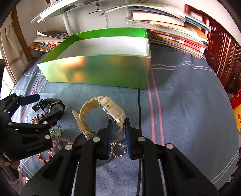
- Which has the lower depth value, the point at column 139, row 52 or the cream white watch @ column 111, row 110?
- The cream white watch @ column 111, row 110 is closer to the camera.
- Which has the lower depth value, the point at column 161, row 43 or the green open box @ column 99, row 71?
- The green open box @ column 99, row 71 is closer to the camera.
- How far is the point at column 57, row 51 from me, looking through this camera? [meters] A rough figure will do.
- Roughly 0.22 m.
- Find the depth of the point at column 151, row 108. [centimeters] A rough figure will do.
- It's roughly 15 cm from the lens.
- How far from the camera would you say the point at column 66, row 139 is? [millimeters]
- 127 mm from the camera.
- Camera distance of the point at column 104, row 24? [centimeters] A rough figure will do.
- 41 cm from the camera.
